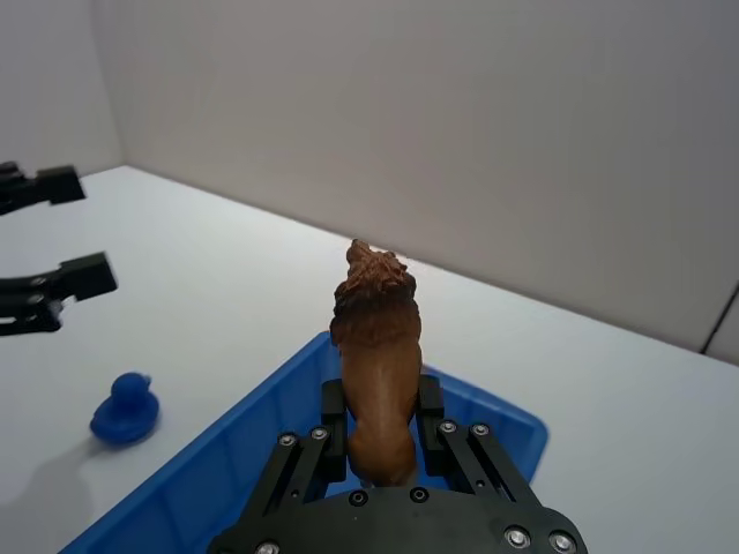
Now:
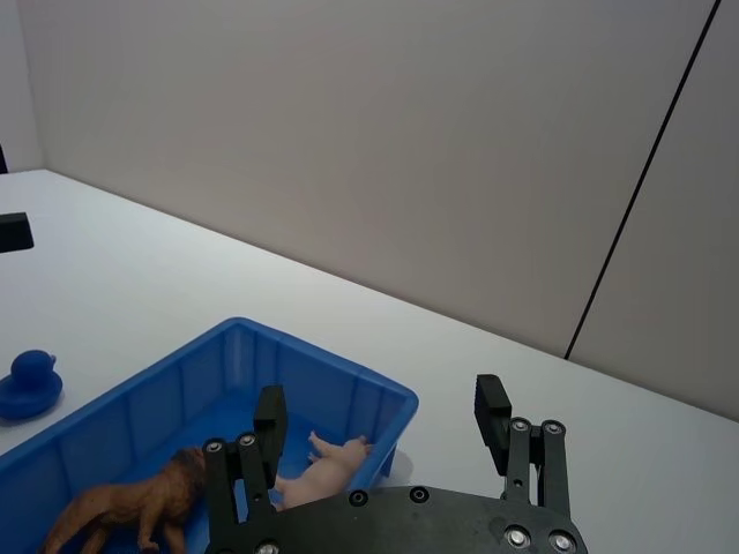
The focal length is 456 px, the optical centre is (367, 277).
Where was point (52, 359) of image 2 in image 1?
[148, 381]
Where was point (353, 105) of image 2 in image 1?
[437, 74]
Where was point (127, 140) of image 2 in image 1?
[198, 131]
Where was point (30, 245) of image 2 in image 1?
[114, 287]
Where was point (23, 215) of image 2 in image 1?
[102, 255]
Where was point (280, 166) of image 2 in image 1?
[356, 149]
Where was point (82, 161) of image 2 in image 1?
[158, 155]
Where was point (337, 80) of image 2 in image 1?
[418, 46]
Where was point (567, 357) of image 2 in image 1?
[704, 351]
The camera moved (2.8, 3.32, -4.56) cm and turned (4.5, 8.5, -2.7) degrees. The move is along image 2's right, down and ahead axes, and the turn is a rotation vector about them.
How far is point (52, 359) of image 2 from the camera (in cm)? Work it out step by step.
In image 1: (148, 381)
Lens distortion: small
With the camera's turn undone = (148, 381) rotated by (-4.5, -8.5, 2.7) degrees = (45, 417)
Shift in y = 417 - 359 = 58 px
Pixels from centre = 417 - 277 = 140 px
Depth = (focal length * move down - pixels from centre * move ahead) / shift = (456 * 3.32 - 140 * (-4.56)) / 58 = (1513.92 - (-638.4)) / 58 = 2152.32 / 58 = 37.1 cm
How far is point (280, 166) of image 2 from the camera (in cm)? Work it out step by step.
In image 1: (356, 149)
Lens distortion: small
With the camera's turn undone = (356, 149) rotated by (-4.5, -8.5, 2.7) degrees = (294, 183)
Shift in y = 183 - 166 = 17 px
Pixels from centre = 183 - 277 = -94 px
Depth = (focal length * move down - pixels from centre * move ahead) / shift = (456 * 3.32 - (-94) * (-4.56)) / 17 = (1513.92 - 428.64) / 17 = 1085.28 / 17 = 63.8 cm
